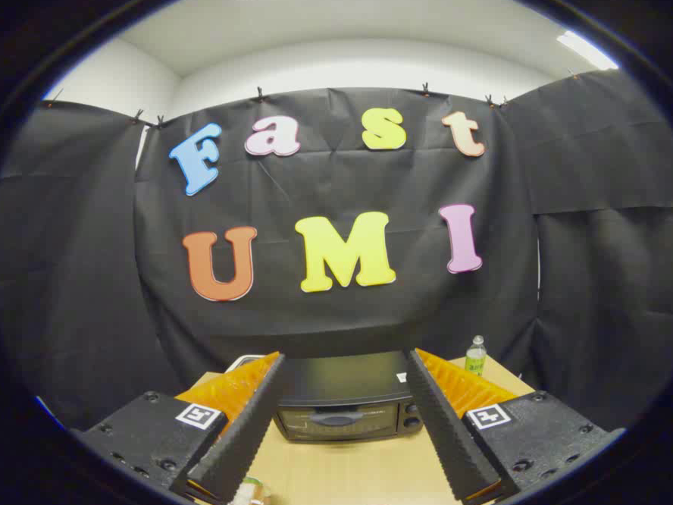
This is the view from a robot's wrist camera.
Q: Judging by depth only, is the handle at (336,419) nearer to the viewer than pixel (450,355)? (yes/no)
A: Yes
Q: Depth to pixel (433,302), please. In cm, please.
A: 90.3 centimeters
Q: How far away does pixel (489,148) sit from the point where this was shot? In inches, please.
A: 37.7 inches
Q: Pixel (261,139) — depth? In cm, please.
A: 93.0 centimeters
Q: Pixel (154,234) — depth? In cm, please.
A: 82.5 centimeters
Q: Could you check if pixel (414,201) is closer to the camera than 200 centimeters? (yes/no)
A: Yes
